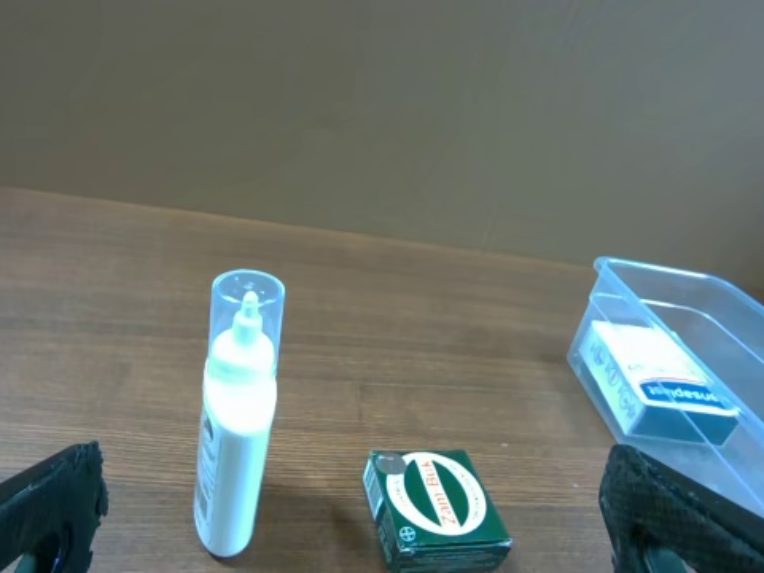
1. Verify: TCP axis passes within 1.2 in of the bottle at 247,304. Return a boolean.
false
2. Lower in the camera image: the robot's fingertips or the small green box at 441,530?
the small green box at 441,530
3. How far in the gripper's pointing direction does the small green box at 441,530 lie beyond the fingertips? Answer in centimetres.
around 11.0 cm
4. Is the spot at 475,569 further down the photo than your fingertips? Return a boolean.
true
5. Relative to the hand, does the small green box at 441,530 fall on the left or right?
right
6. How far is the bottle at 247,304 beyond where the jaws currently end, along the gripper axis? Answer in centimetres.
around 10.0 cm
